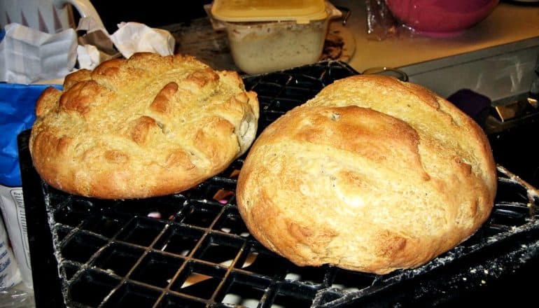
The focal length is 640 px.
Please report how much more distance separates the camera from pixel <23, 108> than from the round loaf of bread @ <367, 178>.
Around 22.8 centimeters, I think.
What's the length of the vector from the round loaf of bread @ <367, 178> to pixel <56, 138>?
32.3 centimeters
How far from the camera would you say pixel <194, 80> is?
Close to 68.8 centimeters.
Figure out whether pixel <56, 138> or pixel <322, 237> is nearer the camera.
Pixel <322, 237>, by the look of it.
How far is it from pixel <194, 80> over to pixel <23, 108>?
Roughly 24.3 centimeters in a straight line.
